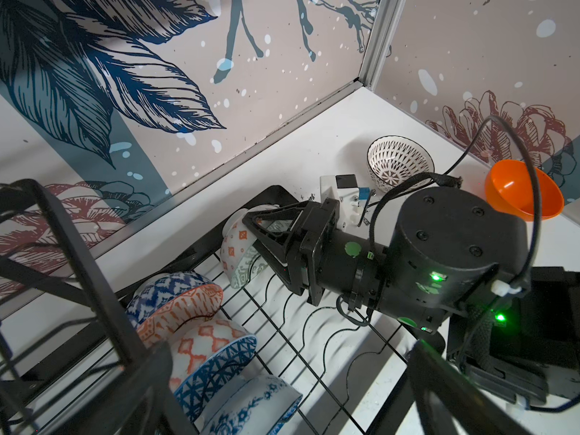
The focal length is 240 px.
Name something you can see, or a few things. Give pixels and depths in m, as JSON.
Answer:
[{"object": "blue zigzag bowl", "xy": [166, 290], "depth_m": 0.241}, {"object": "blue floral bowl", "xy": [257, 402], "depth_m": 0.208}, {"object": "orange-and-blue bowl", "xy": [211, 350], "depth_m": 0.217}]

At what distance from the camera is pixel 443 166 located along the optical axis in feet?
1.640

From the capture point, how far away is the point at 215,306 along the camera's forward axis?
29.4cm

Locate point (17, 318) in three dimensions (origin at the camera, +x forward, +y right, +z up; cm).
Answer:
(32.7, -36.8, -12.7)

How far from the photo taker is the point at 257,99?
0.471 meters

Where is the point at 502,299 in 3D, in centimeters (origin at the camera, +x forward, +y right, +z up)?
(14.9, 12.7, -4.6)

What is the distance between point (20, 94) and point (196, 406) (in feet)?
1.112

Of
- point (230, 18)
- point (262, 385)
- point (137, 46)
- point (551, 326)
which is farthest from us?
point (230, 18)

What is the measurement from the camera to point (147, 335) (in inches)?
9.01

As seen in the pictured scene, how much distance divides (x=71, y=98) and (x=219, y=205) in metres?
0.227

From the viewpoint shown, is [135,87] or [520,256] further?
[135,87]

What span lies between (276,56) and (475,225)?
42.6cm

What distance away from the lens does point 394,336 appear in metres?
0.342

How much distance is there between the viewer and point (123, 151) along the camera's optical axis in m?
0.352

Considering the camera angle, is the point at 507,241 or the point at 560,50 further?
the point at 560,50

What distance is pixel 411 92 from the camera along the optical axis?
61.1 cm

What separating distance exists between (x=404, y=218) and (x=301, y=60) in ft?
1.462

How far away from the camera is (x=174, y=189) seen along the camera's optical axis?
0.454 metres
